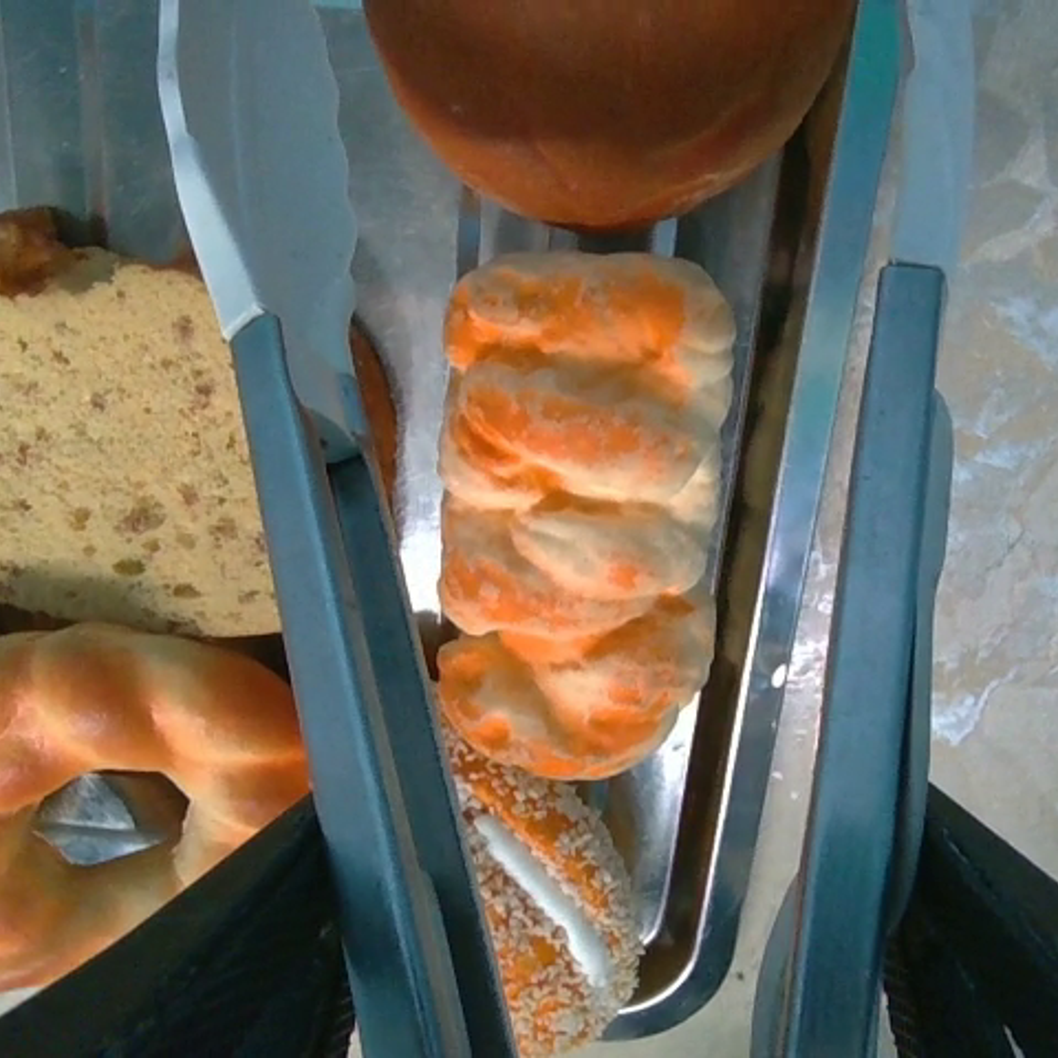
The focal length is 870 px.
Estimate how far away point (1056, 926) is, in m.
0.06
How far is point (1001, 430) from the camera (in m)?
0.20
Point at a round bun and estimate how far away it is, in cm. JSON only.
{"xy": [609, 91], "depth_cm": 14.7}
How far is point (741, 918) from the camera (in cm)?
24.5
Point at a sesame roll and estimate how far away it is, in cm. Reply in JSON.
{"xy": [545, 884], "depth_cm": 19.2}
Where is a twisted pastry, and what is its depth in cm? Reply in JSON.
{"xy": [576, 508], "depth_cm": 17.0}
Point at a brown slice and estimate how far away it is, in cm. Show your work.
Location: (82, 452)
Opposite edges: (91, 247), (91, 618)
Apparent size = 618 - 247 = 371 px
True size ~ 8.4 cm
Depth = focal length * true size / apparent size = 870 * 8.4 / 371 = 19.7 cm
